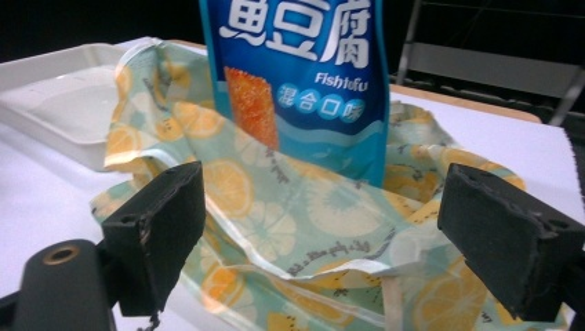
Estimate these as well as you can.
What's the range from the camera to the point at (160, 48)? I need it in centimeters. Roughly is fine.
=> approx. 24 centimeters
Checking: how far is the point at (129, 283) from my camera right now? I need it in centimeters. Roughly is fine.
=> approx. 6 centimeters
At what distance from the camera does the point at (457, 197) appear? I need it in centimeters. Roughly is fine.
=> approx. 8 centimeters
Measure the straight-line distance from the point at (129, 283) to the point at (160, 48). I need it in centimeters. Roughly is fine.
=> approx. 22 centimeters
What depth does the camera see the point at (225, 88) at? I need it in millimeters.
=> approx. 242 millimeters
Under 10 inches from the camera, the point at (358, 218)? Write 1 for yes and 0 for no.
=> 1
